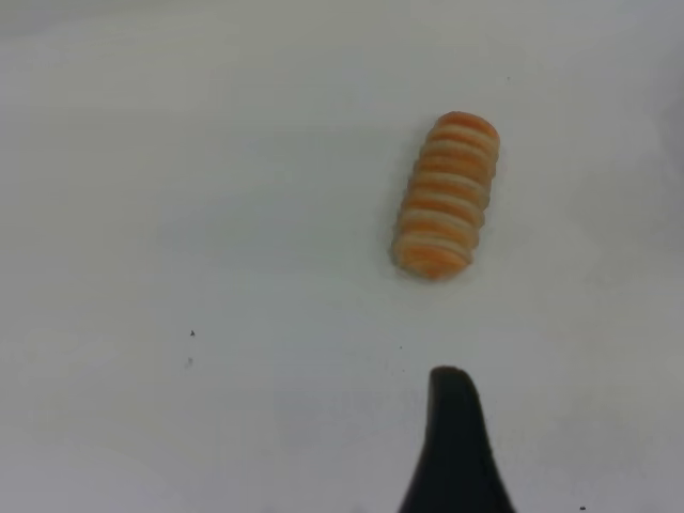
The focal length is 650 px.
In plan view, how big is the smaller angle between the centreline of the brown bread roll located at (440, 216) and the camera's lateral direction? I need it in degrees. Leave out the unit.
72
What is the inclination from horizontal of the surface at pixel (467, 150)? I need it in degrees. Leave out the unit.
6
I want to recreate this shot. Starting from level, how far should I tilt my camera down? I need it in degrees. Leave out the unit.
65
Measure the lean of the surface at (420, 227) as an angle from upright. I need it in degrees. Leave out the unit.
67
